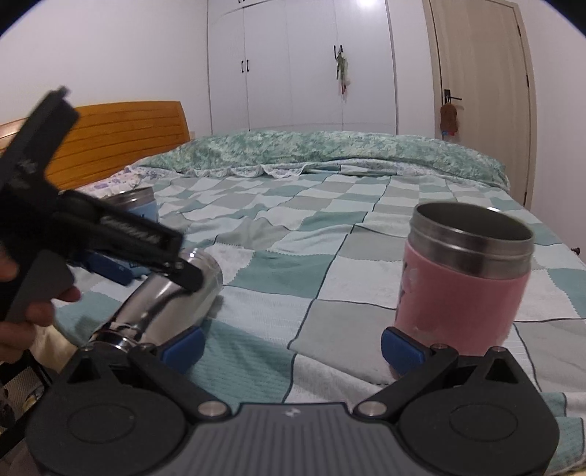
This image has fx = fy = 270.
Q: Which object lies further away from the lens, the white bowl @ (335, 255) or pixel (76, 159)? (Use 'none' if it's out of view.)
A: none
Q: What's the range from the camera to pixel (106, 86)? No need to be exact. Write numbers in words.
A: one hundred twenty-two centimetres
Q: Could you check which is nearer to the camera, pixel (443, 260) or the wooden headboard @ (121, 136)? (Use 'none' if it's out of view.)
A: pixel (443, 260)
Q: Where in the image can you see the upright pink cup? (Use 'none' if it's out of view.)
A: (462, 278)
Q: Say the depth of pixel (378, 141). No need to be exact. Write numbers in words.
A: ninety-three centimetres
